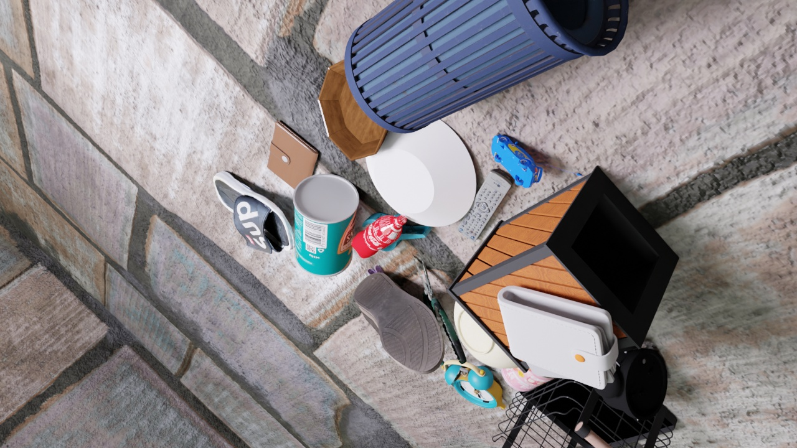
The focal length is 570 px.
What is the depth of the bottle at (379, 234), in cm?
84.8
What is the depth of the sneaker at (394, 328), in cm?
92.2
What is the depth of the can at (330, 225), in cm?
92.0
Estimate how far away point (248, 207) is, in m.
1.013
